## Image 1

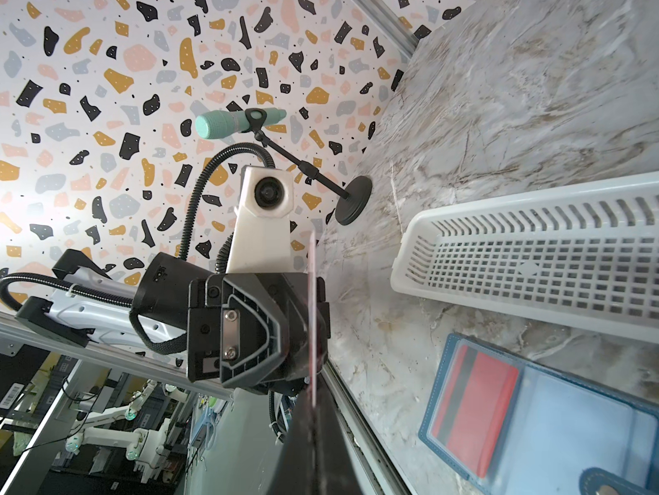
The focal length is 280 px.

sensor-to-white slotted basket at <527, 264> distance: 0.277 m
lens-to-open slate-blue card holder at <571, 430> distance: 0.203 m
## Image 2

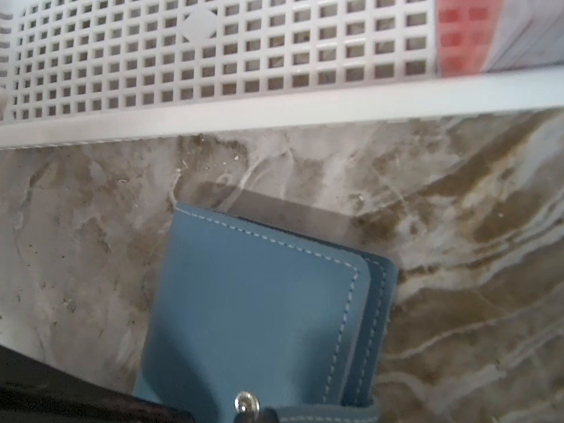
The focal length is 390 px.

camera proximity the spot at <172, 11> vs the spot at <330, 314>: The spot at <330, 314>
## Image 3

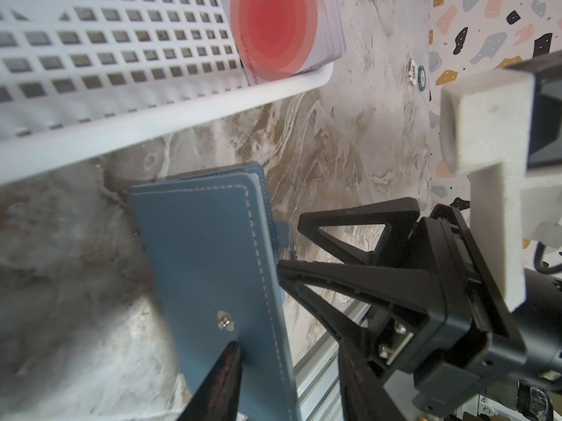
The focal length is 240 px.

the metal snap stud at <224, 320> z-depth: 0.095 m
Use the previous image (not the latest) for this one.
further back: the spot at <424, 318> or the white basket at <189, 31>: The white basket at <189, 31>
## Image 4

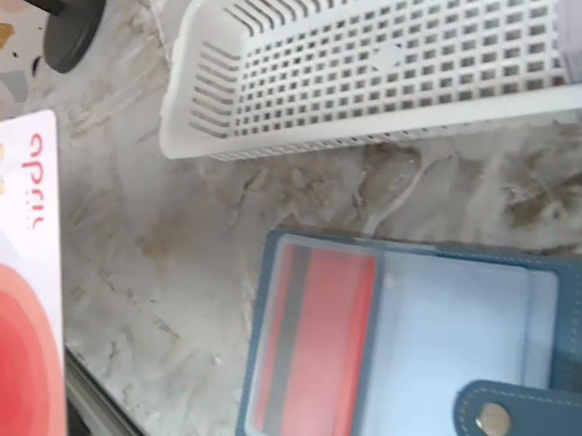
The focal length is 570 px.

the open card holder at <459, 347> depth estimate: 0.228 m
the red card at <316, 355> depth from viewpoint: 0.268 m
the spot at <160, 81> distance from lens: 0.444 m
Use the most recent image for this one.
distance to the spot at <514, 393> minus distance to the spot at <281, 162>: -0.140 m
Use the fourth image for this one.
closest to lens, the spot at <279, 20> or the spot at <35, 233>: The spot at <35, 233>
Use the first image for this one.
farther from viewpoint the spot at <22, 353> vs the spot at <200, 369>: The spot at <22, 353>
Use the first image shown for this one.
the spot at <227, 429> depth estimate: 0.684 m
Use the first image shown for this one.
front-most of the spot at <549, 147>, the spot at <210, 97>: The spot at <549, 147>
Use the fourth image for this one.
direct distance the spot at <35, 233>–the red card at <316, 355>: 0.169 m
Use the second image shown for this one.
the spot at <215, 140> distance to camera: 0.154 m
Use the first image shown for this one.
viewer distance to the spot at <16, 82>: 0.523 m
